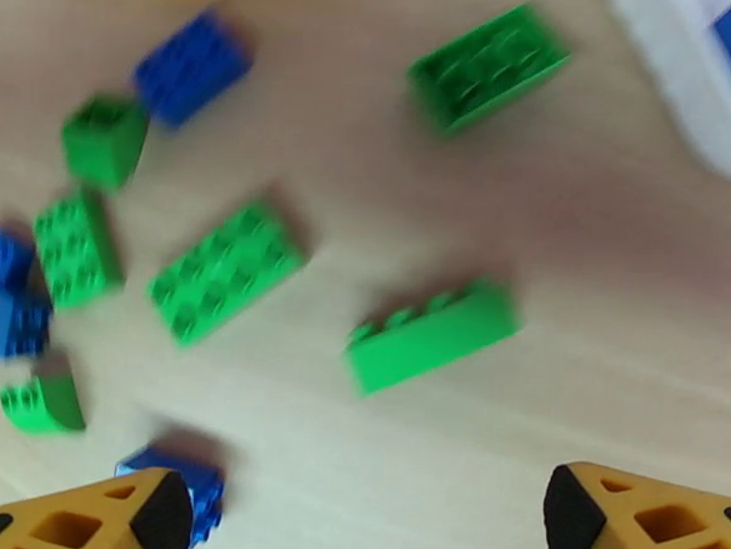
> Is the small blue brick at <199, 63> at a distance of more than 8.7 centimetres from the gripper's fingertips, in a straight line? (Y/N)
Y
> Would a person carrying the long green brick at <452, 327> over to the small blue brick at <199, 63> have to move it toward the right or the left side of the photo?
left
